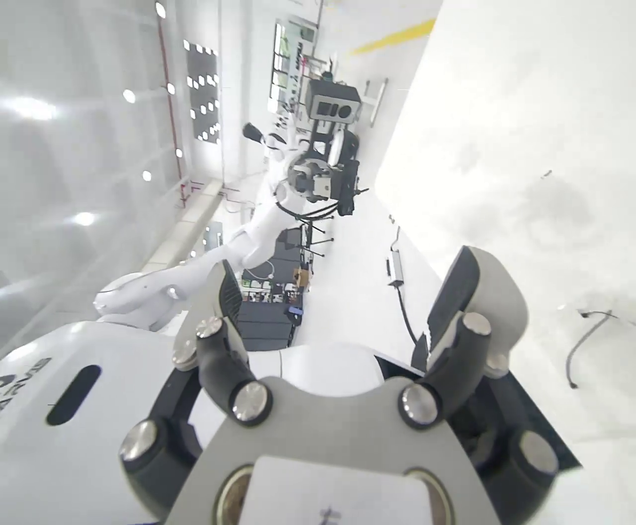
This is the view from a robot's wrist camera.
### Does the gap between the lens and the spot at (106,251) exceed 11 feet?
Yep.

### Does the gap between the lens and the small grey box @ (395,271) exceed 3 feet?
Yep.

### Does the gap between the lens and the spot at (193,130) exceed 10 feet?
Yep.

### Does the gap between the lens and the spot at (152,149) exceed 40 feet?
Nope.

### Does the gap between the lens and the spot at (410,345) exceed 3.3 feet?
Yep.

### Does the gap between the lens and the spot at (242,55) exceed 46 feet?
Nope.

